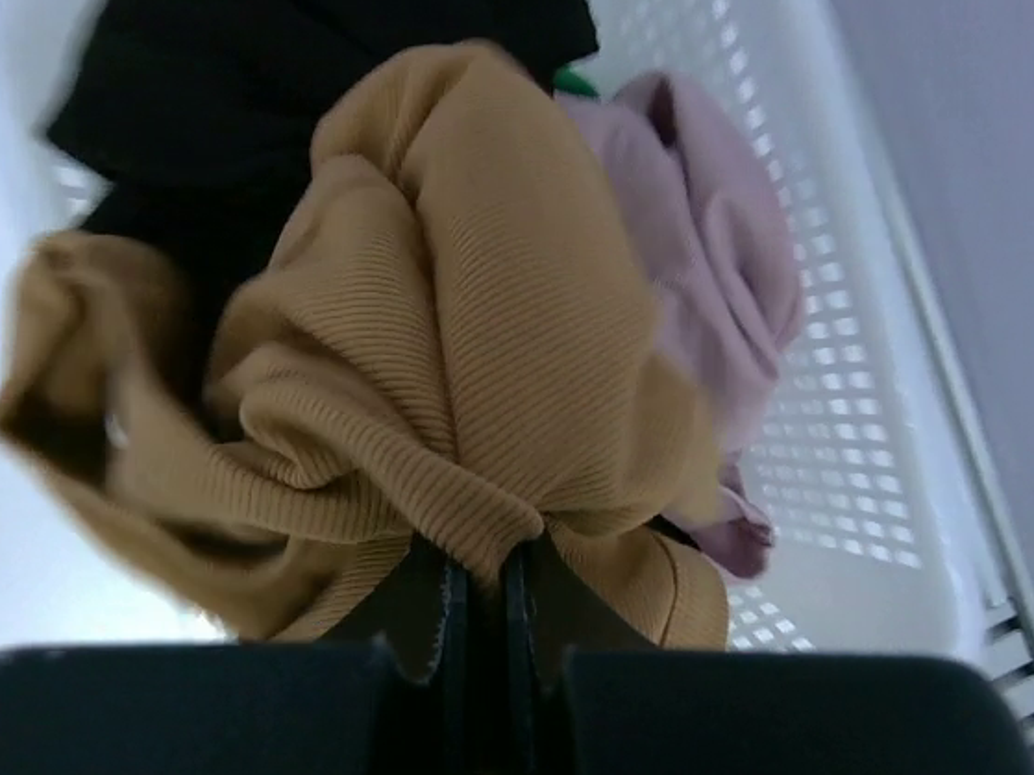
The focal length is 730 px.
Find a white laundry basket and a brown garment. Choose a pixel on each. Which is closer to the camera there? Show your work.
White laundry basket: at (857, 474), depth ≈ 28.1 cm
Brown garment: at (439, 367), depth ≈ 12.8 cm
Depths: 12.8 < 28.1
Closer: brown garment
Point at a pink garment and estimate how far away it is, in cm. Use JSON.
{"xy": [701, 215], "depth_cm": 24.5}
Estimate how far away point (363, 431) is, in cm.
11.8
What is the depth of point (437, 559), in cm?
10.8
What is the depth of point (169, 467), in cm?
14.0
